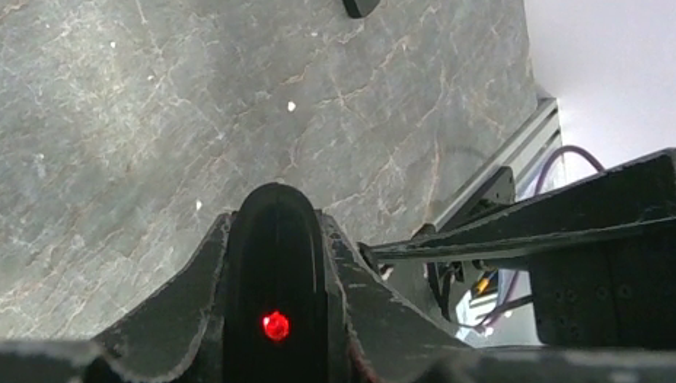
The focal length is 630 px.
Work out how far pixel 200,280 is from the camera's viewpoint.
10.1 centimetres.

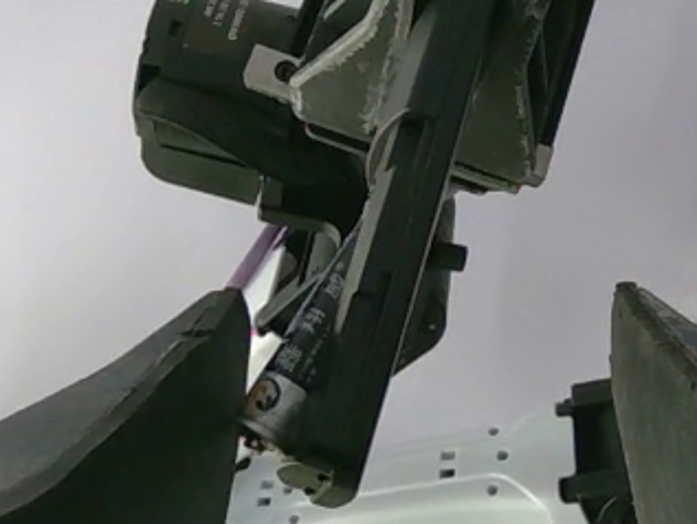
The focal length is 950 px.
Work out how far pixel 421,124 is from the camera's viewpoint.
14.7 centimetres.

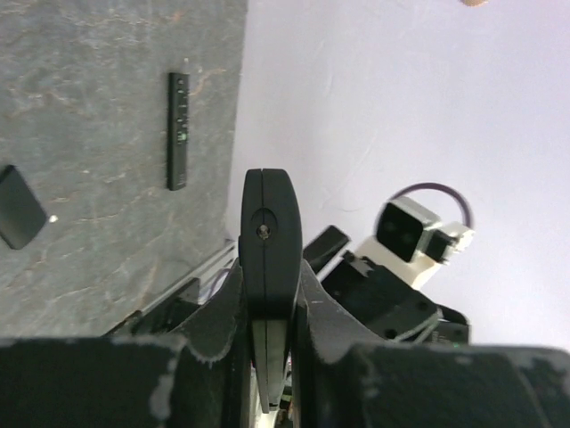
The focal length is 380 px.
Work out how far pixel 26,48 is from the camera's viewpoint.
27.2 centimetres.

